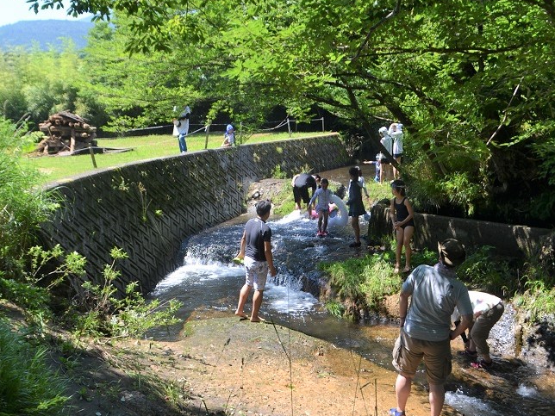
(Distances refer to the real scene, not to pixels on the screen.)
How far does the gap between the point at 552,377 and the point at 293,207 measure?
9.58 meters

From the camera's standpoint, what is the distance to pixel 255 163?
20.0 metres

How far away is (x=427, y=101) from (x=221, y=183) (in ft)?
29.5

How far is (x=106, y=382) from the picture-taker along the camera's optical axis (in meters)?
5.29

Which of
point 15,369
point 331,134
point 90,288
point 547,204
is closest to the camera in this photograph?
point 15,369

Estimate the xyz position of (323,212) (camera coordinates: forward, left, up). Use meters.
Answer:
(12.36, -0.93, -0.09)

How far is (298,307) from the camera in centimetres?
972

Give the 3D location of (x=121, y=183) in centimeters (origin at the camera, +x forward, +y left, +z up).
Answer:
(1150, 309, 49)

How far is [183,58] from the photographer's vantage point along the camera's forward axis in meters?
9.56

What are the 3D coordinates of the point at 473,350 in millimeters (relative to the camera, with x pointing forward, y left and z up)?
(7555, -2383, -1752)

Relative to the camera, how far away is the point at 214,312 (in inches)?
364

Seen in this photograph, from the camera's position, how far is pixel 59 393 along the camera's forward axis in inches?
173

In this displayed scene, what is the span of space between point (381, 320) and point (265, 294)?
221 cm

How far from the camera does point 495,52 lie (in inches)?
245

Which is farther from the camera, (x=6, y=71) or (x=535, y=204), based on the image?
(x=6, y=71)

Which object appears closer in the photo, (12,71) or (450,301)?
(450,301)

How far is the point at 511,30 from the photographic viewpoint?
662 centimetres

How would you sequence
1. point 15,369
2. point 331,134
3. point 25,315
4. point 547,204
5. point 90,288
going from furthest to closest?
point 331,134
point 547,204
point 90,288
point 25,315
point 15,369

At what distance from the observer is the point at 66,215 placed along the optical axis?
348 inches

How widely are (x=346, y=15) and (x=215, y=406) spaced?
415cm

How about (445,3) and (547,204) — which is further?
(547,204)

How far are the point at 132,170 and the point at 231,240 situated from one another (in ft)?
8.82

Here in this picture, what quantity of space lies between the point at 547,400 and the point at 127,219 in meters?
7.65
